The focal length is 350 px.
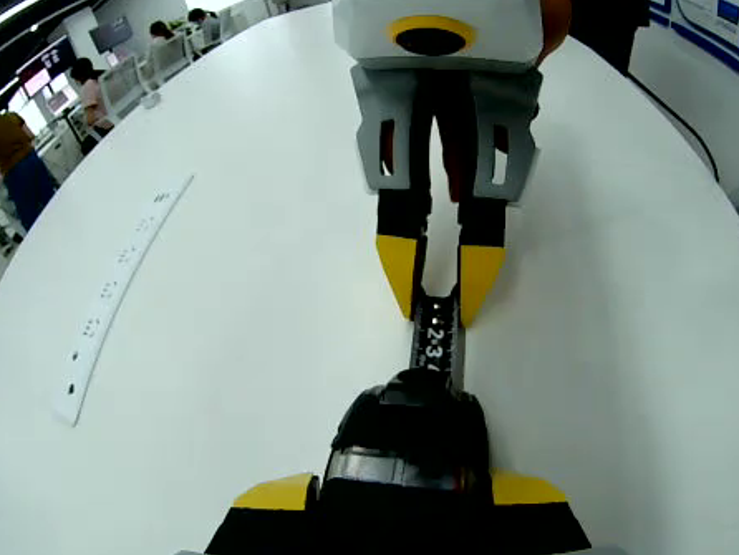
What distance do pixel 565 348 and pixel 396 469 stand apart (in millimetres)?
131

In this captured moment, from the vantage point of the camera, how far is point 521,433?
0.141 meters

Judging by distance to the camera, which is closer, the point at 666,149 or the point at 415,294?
the point at 415,294

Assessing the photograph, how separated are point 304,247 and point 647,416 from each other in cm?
23.6

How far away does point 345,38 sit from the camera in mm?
106

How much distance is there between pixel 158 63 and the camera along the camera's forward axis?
2312 mm

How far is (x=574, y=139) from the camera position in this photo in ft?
0.888

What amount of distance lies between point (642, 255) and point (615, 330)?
6.8 centimetres

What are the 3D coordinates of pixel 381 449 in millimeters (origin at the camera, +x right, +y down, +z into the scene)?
(2, 40, 76)

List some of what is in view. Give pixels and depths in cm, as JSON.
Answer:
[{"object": "black tape measure", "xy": [403, 521], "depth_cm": 6.4}]

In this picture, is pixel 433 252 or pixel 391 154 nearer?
pixel 391 154

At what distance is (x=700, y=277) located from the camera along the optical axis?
16.2cm

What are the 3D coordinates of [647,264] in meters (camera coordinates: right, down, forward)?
(0.180, -0.013, 0.178)

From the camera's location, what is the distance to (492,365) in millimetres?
165

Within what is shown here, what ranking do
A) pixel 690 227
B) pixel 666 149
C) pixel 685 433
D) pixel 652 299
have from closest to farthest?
1. pixel 685 433
2. pixel 652 299
3. pixel 690 227
4. pixel 666 149

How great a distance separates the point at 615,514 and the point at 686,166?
328 mm

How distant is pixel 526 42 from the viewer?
8.9 cm

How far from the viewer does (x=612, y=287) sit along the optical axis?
17.5 centimetres
